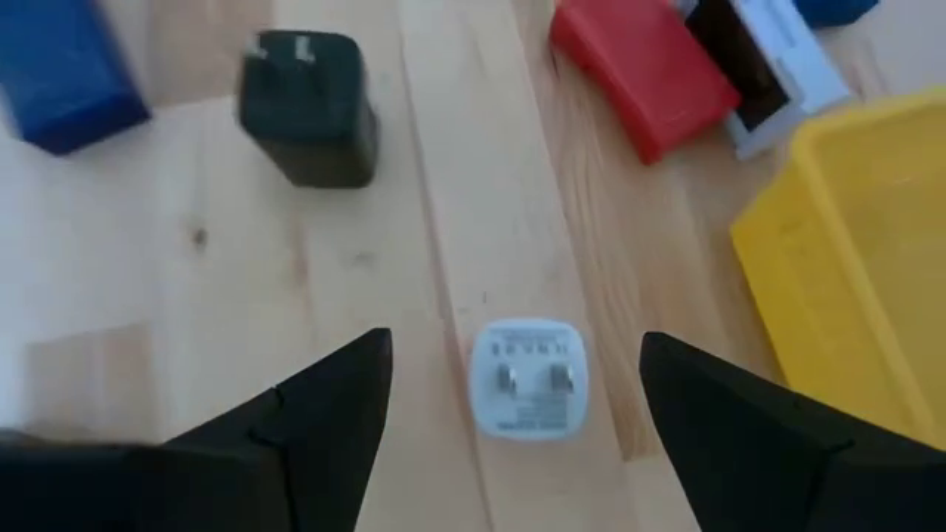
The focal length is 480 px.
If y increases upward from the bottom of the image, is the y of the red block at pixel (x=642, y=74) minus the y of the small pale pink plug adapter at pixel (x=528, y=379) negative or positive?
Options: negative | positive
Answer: positive
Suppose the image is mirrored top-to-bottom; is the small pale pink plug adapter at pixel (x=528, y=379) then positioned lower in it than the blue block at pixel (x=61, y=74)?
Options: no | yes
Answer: no
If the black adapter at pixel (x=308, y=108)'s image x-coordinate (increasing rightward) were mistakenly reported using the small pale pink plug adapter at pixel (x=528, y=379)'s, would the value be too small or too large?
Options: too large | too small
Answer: too large
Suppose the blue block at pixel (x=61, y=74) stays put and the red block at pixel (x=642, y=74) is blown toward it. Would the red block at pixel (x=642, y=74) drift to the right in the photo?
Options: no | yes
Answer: no
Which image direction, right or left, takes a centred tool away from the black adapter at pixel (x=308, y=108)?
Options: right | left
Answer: right
